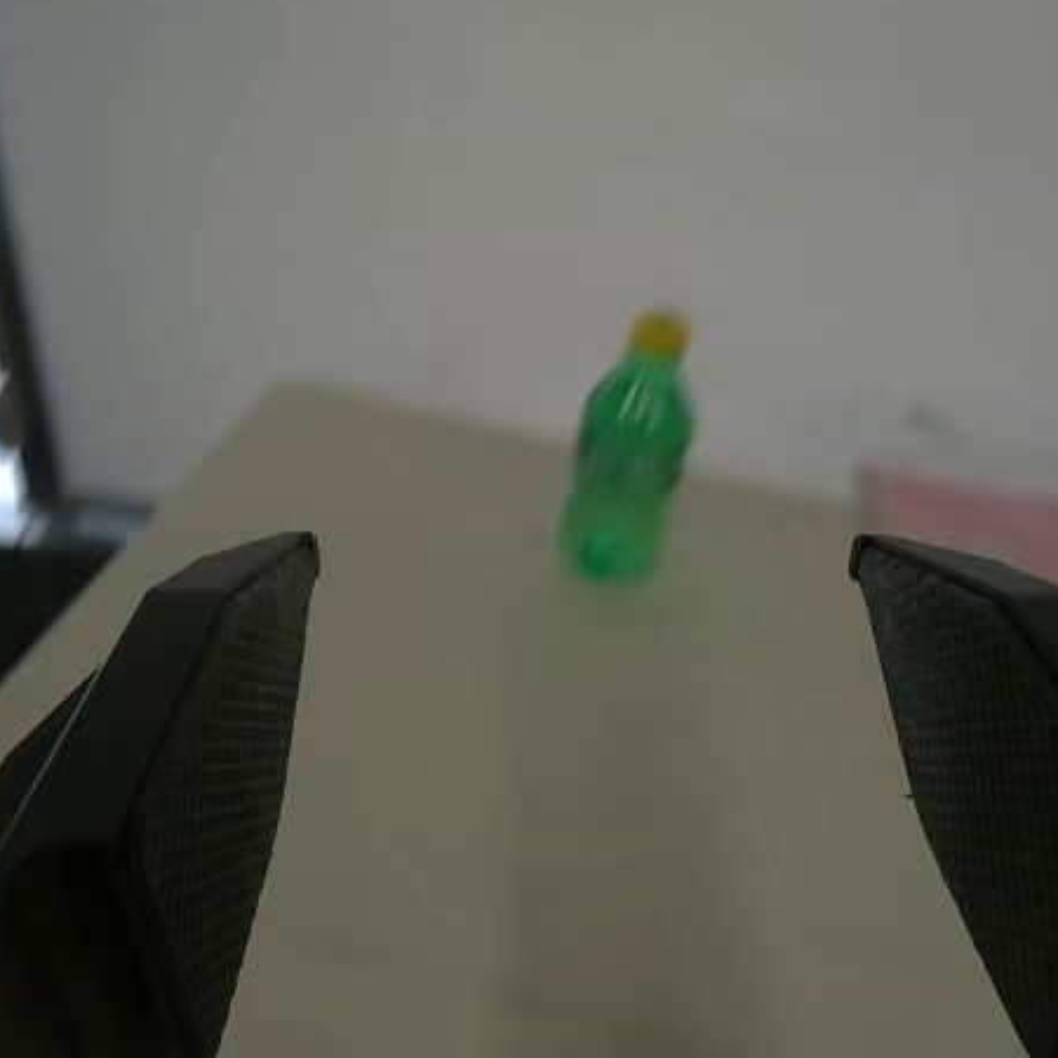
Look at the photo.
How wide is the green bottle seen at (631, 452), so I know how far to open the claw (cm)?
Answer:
Approximately 6.1 cm.
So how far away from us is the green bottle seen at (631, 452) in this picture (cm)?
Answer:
Estimated at 51.5 cm.
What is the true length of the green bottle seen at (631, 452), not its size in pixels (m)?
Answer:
Best guess, 0.163 m.
